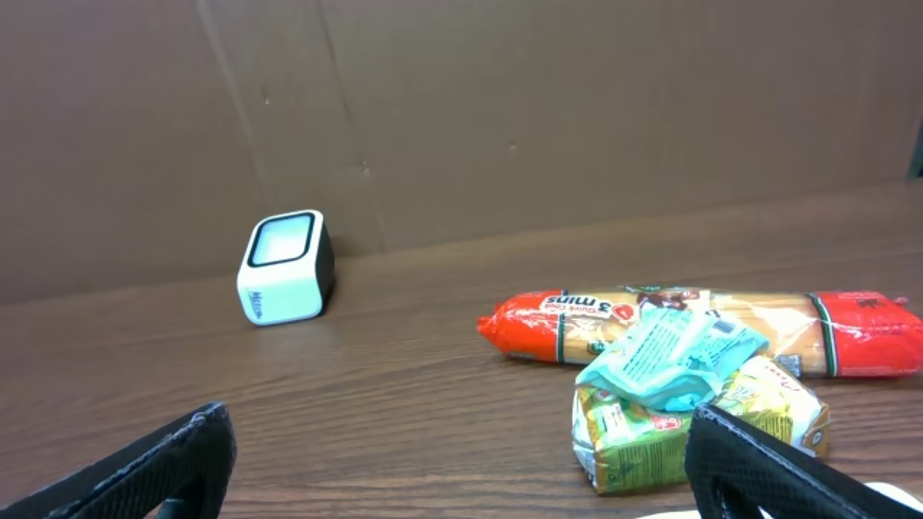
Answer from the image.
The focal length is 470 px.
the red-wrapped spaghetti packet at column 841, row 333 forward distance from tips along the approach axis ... 18.5 centimeters.
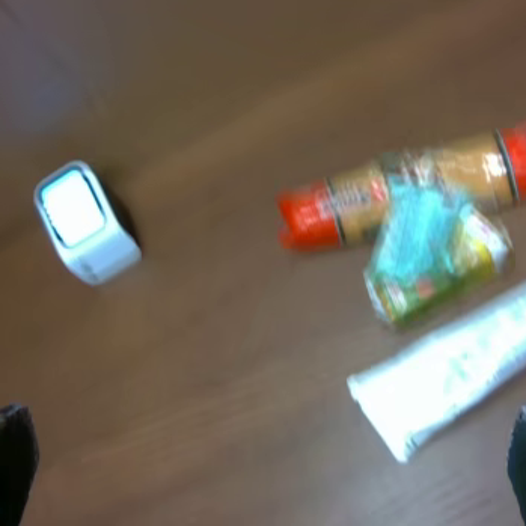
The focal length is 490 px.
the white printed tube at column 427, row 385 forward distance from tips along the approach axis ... 28.0 centimeters.
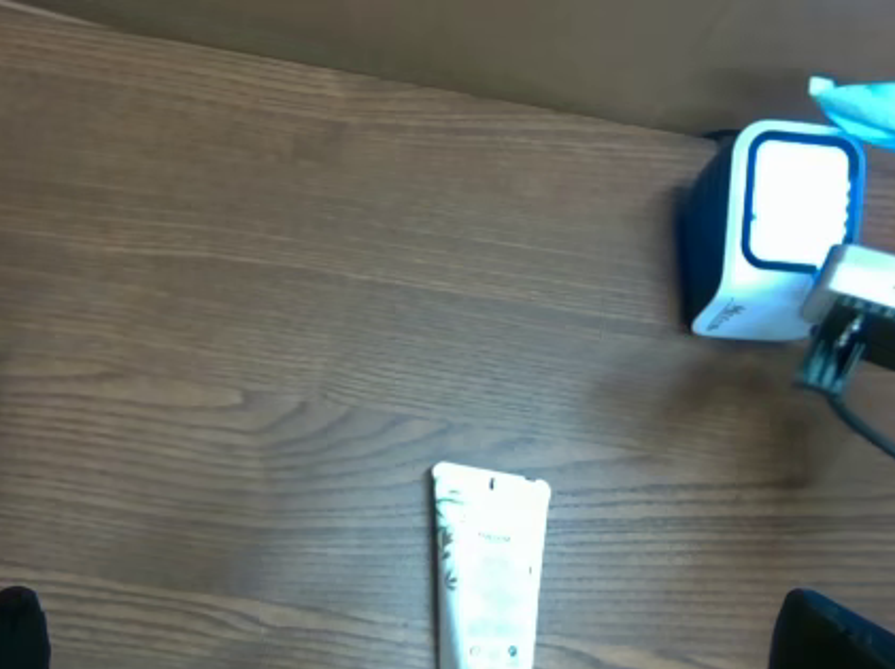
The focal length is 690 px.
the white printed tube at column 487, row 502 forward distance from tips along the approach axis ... 27.6 centimeters.
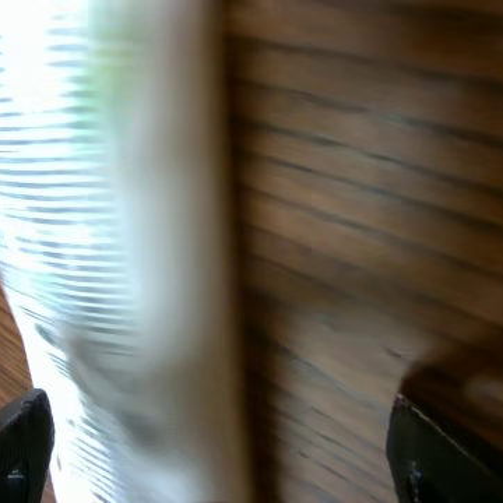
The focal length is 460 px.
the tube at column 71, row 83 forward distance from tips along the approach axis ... 3.3 centimeters.
